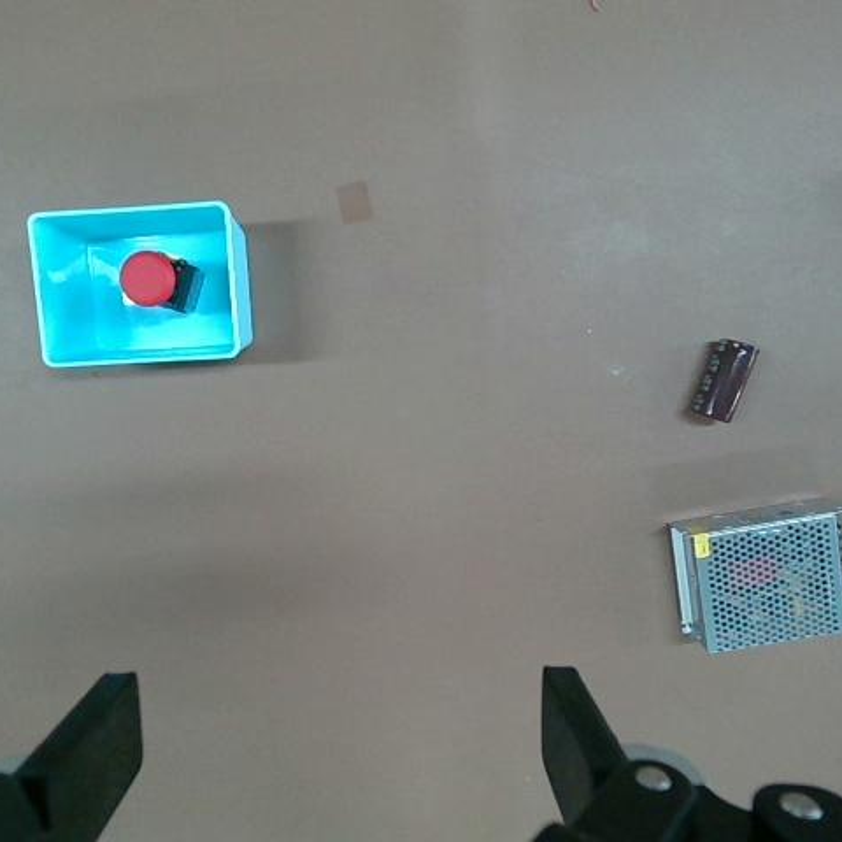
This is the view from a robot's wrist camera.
**How many mm is the red button from the camera along each axis? The axes are x right, y down, z forward; give signed x, y, z.**
[-167, -108, 469]

